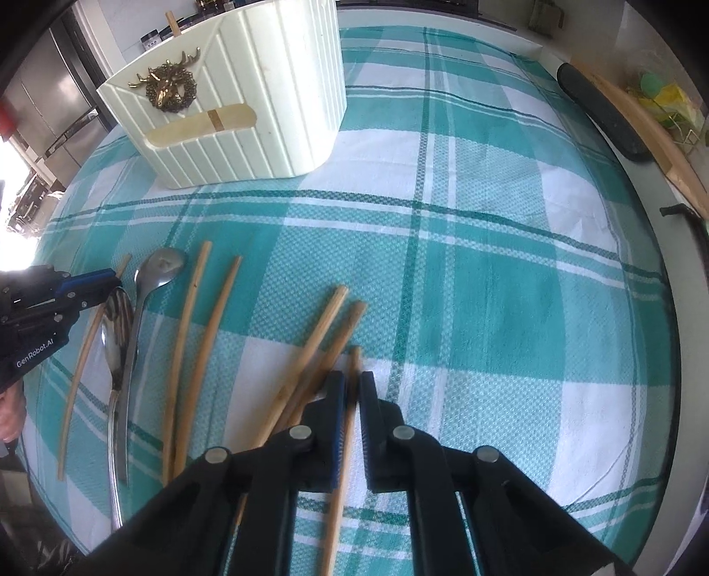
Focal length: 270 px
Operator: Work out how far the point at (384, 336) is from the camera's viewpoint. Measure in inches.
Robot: I'd say 5.1 inches.
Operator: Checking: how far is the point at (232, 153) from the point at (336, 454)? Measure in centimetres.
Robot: That's roughly 18.1 centimetres.
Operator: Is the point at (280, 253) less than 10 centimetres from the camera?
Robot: no
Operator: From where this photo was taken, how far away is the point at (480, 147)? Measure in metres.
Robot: Roughly 0.171 metres from the viewpoint.
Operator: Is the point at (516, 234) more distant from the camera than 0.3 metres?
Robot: no
